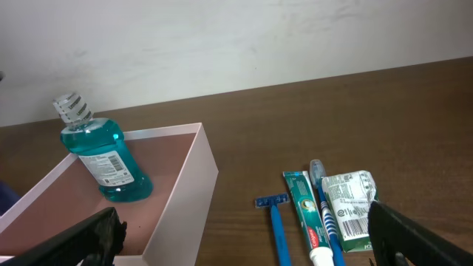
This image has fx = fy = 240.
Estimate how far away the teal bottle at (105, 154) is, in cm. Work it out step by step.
Actual size ≈ 17.2 cm
Edges: (61, 97), (140, 199)
Size in pixels = √((140 - 61)² + (199 - 97)²) = 129 px
Distance = focal length × actual size / size in pixels = 240 × 17.2 / 129 = 32.0 cm
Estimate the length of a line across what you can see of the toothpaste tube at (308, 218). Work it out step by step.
Actual size ≈ 2.1 cm
Edges: (300, 221), (319, 215)
Size in pixels = √((319 - 300)² + (221 - 215)²) = 20 px
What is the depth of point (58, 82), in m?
0.694
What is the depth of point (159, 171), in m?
0.396
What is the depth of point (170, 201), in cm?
22.3
